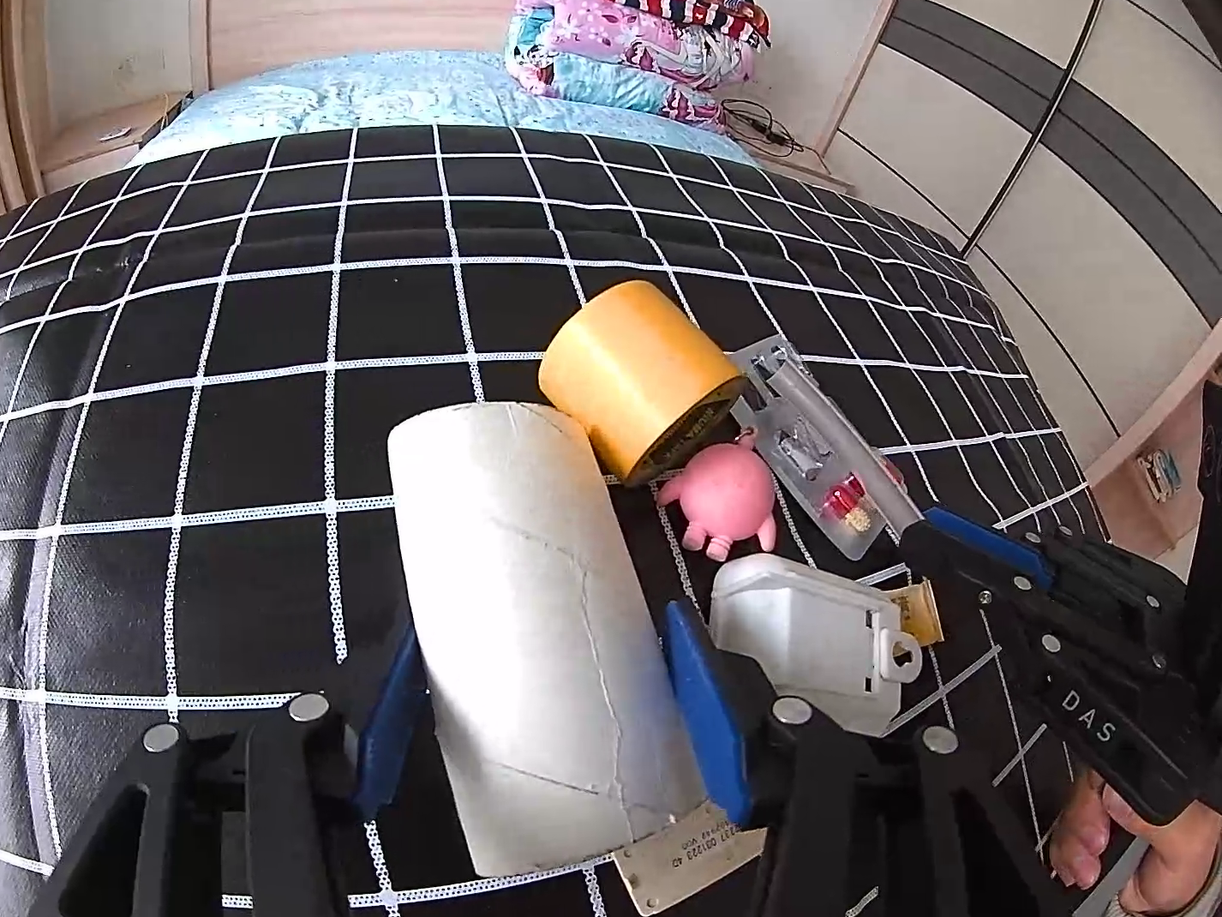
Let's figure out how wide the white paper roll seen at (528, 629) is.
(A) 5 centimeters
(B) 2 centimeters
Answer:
A
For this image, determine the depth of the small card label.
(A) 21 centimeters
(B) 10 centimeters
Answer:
B
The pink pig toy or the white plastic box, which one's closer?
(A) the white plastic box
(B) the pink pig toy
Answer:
A
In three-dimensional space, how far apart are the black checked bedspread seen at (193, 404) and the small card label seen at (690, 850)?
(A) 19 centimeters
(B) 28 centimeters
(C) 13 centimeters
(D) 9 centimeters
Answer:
A
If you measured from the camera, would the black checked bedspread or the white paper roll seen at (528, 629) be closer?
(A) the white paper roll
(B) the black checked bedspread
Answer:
A
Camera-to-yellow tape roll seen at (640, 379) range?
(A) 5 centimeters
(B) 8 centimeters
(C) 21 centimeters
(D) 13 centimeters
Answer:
D
